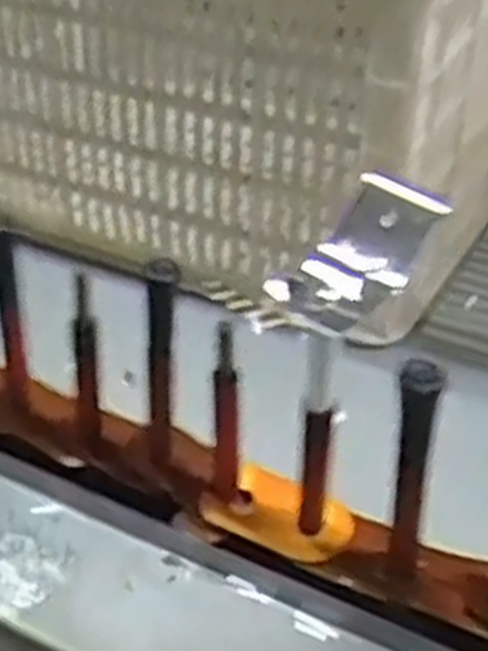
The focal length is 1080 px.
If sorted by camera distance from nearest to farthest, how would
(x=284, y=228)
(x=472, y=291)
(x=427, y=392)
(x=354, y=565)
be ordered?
(x=427, y=392), (x=354, y=565), (x=284, y=228), (x=472, y=291)

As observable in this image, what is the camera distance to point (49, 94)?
72.4 cm

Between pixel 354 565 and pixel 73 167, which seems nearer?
pixel 354 565

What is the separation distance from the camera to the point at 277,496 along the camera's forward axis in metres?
0.60

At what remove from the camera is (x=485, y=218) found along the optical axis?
860 millimetres

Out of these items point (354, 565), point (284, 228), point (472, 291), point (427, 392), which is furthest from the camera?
point (472, 291)

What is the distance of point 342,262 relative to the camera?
497 millimetres

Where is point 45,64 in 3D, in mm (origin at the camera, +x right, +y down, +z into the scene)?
(-130, -170, 713)

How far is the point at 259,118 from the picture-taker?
667mm

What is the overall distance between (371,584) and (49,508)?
0.623 feet

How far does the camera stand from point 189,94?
2.234 feet

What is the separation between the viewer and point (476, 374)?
0.73 metres

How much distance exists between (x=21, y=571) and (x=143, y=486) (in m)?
0.08

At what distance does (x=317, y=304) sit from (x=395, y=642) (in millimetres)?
190

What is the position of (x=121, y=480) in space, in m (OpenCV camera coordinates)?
(-0.071, 0.090, 0.622)

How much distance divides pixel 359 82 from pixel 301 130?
0.05m

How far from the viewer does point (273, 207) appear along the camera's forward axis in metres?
0.70

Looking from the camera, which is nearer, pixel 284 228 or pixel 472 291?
pixel 284 228

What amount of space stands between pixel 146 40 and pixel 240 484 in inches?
10.87

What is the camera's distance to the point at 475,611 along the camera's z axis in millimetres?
548

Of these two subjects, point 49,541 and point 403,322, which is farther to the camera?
point 403,322

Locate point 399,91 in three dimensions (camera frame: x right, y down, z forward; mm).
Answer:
(86, -129, 623)

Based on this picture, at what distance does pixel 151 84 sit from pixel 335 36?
141mm
